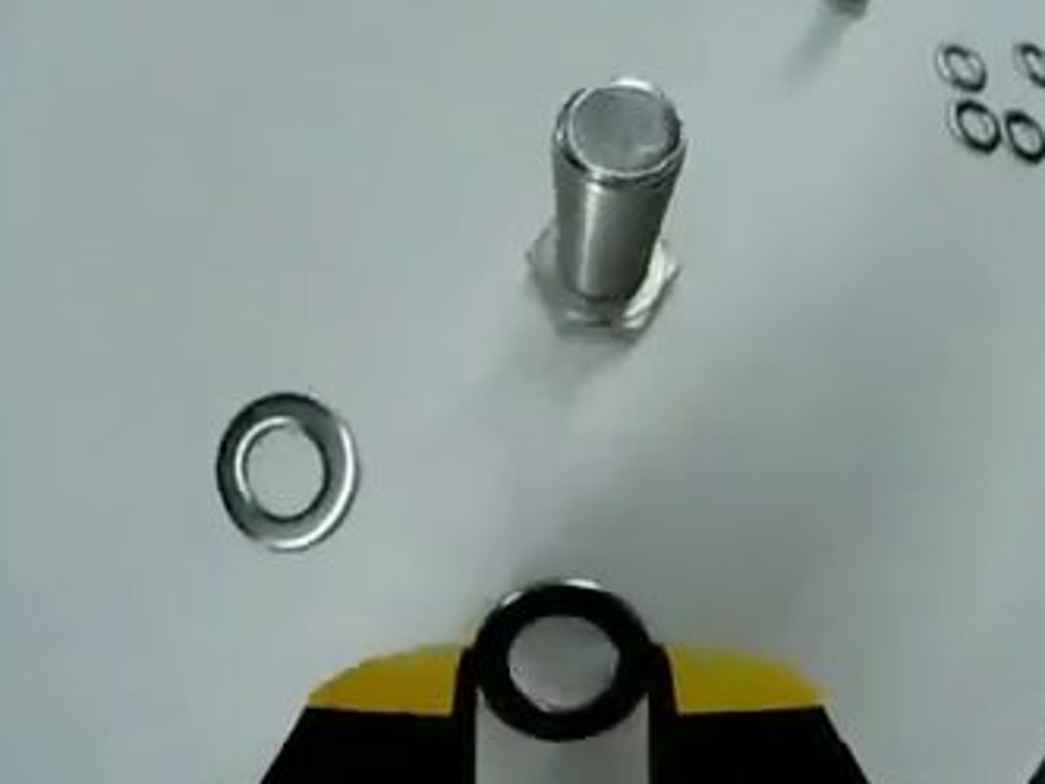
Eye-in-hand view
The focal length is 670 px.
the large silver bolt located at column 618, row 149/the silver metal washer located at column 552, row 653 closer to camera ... The large silver bolt
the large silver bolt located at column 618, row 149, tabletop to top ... 69 mm
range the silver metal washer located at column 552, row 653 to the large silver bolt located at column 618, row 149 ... 110 mm
